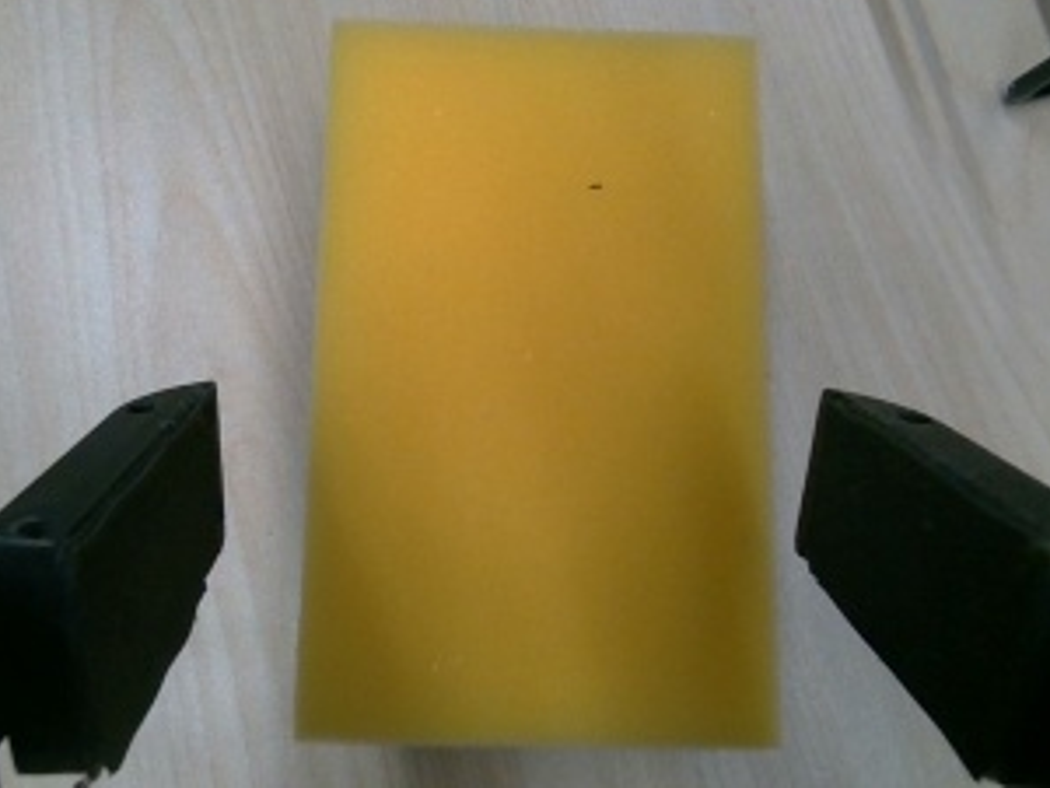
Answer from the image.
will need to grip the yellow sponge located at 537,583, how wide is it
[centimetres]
6.8 cm
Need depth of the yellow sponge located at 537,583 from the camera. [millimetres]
110 mm
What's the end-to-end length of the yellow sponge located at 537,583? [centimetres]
10.7 cm
